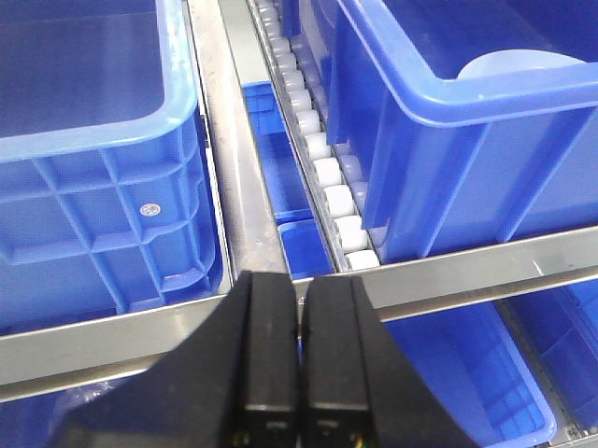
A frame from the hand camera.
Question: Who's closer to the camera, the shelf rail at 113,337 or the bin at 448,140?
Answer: the bin

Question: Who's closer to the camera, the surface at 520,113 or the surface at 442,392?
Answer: the surface at 520,113

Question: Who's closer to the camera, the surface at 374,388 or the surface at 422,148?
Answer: the surface at 374,388

